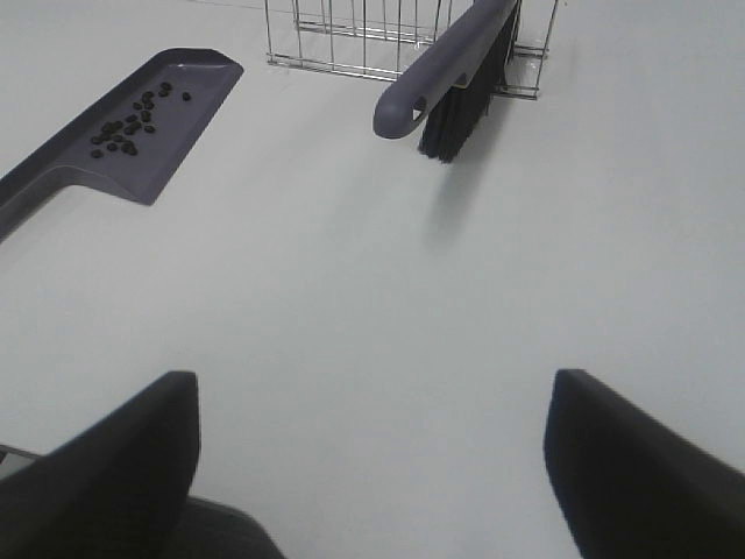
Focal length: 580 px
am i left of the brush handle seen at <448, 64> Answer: Yes.
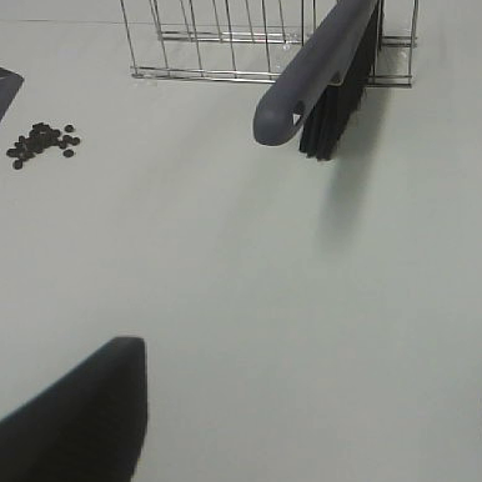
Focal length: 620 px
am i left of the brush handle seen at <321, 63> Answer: Yes.
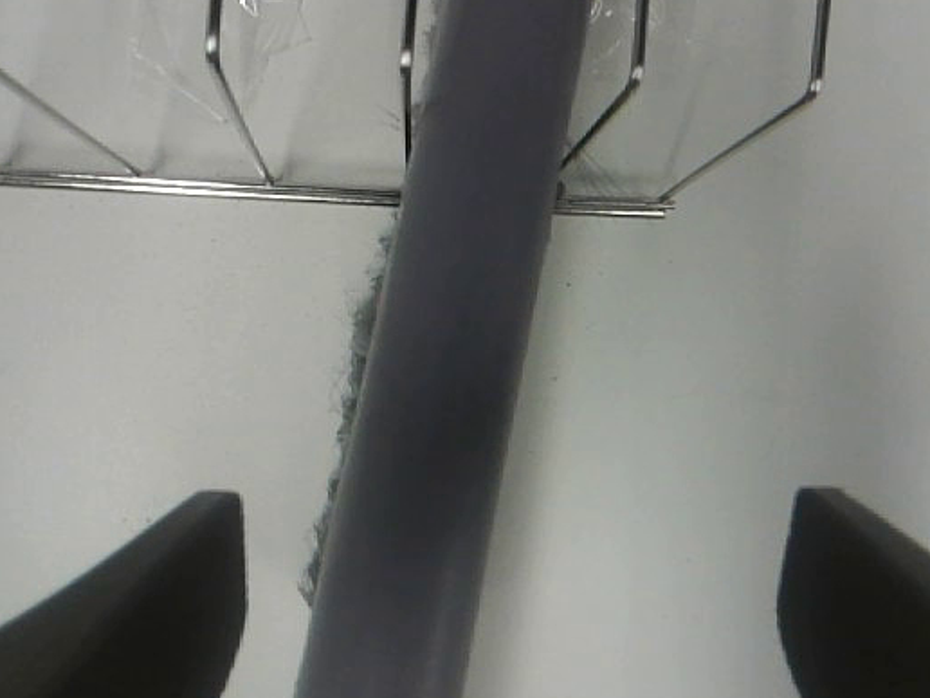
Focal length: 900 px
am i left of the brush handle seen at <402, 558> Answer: No.
